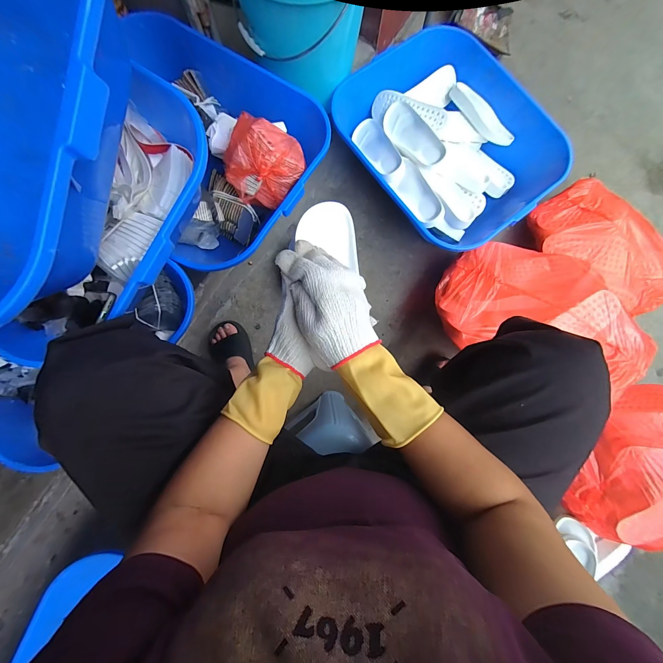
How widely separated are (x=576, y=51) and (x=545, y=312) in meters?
1.151

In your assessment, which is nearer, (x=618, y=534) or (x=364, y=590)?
(x=364, y=590)

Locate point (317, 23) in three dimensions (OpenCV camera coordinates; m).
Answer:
(-0.032, -0.689, 0.671)

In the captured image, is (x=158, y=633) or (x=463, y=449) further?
(x=463, y=449)

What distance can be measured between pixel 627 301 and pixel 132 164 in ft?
4.257

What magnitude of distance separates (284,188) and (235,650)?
2.552 ft

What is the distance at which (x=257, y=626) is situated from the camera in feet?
0.547

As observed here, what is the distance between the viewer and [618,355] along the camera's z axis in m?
0.722

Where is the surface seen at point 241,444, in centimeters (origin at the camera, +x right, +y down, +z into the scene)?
(-10.7, 13.5, 35.9)

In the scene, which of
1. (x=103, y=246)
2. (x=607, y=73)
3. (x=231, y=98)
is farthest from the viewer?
(x=607, y=73)

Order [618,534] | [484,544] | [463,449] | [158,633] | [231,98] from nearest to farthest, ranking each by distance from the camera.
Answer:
[158,633], [484,544], [463,449], [618,534], [231,98]

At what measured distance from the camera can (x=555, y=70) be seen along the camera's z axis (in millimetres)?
1099

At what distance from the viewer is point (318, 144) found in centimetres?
77.4

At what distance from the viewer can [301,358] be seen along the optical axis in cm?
41.3

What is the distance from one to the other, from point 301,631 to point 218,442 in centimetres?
22.5

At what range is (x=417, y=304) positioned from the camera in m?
0.942

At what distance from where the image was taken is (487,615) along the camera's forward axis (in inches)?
7.00

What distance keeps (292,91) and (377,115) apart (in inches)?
11.75

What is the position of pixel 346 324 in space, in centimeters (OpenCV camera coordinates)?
(1.8, -0.8, 35.9)

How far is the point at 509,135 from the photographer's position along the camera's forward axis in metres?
0.927

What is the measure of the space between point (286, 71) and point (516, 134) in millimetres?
699

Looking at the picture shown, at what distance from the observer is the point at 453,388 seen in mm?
476

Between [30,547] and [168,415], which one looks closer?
[168,415]
